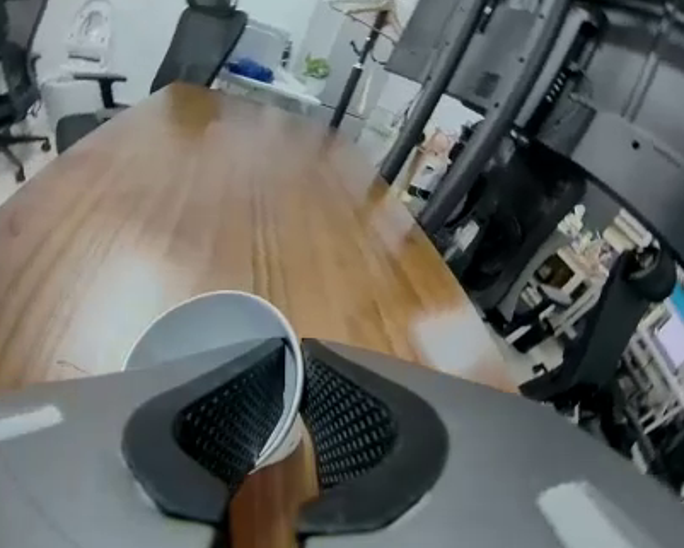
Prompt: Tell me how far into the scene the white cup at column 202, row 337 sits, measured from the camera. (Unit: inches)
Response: 5.1 inches

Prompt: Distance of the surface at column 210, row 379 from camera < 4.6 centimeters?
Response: no

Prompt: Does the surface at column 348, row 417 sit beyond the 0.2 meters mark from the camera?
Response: no

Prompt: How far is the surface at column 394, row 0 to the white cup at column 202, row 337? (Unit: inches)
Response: 50.0 inches

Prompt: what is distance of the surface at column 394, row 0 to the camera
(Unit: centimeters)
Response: 67.6 centimeters

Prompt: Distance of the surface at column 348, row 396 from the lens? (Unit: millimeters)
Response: 88 millimeters

